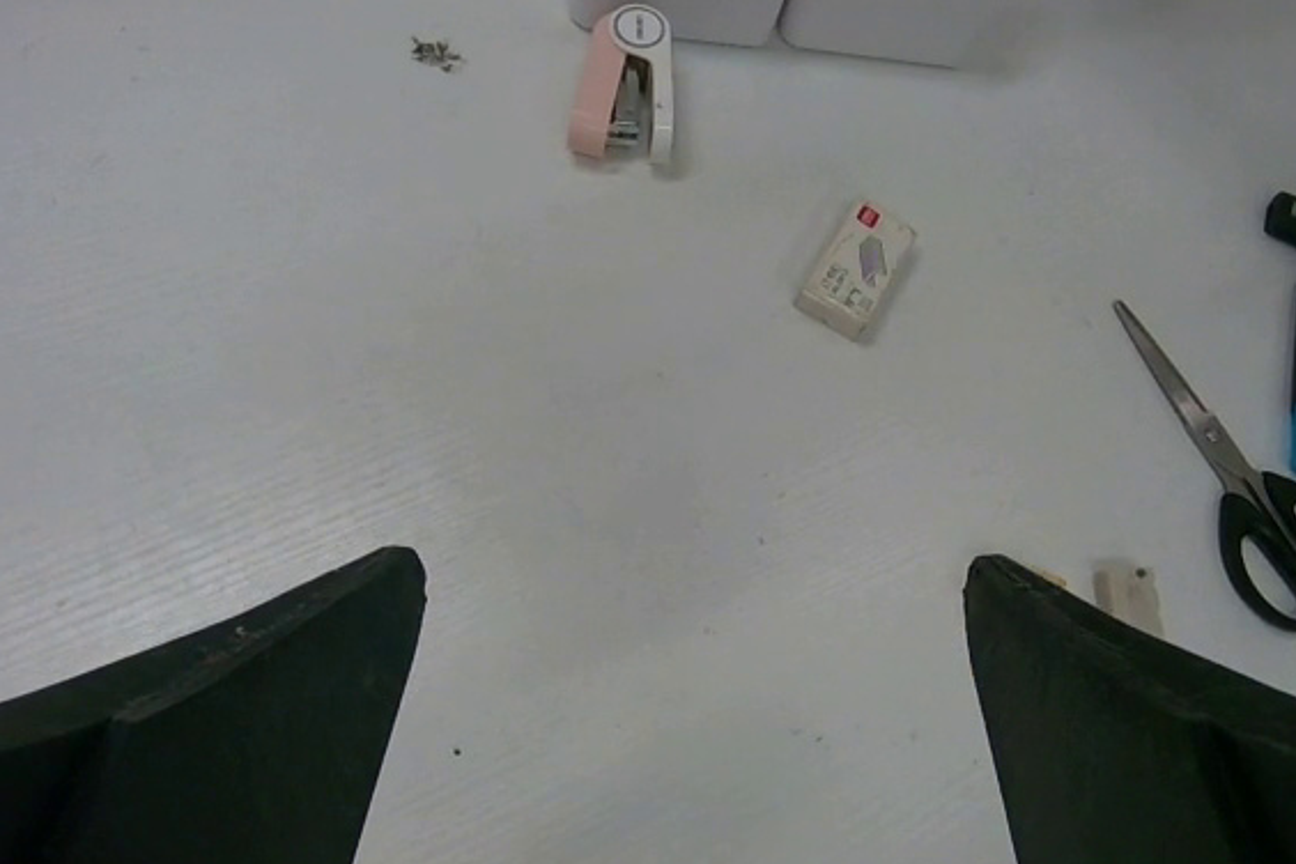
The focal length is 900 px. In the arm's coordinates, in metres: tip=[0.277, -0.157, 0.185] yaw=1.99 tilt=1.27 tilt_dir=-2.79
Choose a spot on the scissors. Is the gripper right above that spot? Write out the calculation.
Scissors: pixel (1264, 499)
Where the gripper would land: (603, 696)
Offset right in the image ≈ 0.269 m
Offset up in the image ≈ 0.086 m
Image right, in the arm's axes = (cos(yaw), sin(yaw)) = (cos(1.99), sin(1.99)) = (-0.407, 0.913)
Image up, in the arm's axes = (-sin(yaw), cos(yaw)) = (-0.913, -0.407)
Move = offset right · image right + offset up · image up = 0.269 · (-0.407, 0.913) + 0.086 · (-0.913, -0.407) = (-0.188, 0.211) m
Target = tip + move = (0.277, -0.157) + (-0.188, 0.211) = (0.089, 0.054) m
Distance to move = √((-0.188)² + 0.211²) = 0.283 m
Lined up (within 0.02 m)? 0.283 ≥ 0.02, so no
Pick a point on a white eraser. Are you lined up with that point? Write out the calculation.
White eraser: pixel (846, 290)
Where the gripper would land: (603, 696)
Offset right in the image ≈ 0.085 m
Offset up in the image ≈ 0.157 m
Image right, in the arm's axes = (cos(yaw), sin(yaw)) = (cos(1.99), sin(1.99)) = (-0.407, 0.913)
Image up, in the arm's axes = (-sin(yaw), cos(yaw)) = (-0.913, -0.407)
Move = offset right · image right + offset up · image up = 0.085 · (-0.407, 0.913) + 0.157 · (-0.913, -0.407) = (-0.178, 0.014) m
Target = tip + move = (0.277, -0.157) + (-0.178, 0.014) = (0.099, -0.143) m
Distance to move = √((-0.178)² + 0.014²) = 0.179 m
Lined up (within 0.02 m)? 0.179 ≥ 0.02, so no
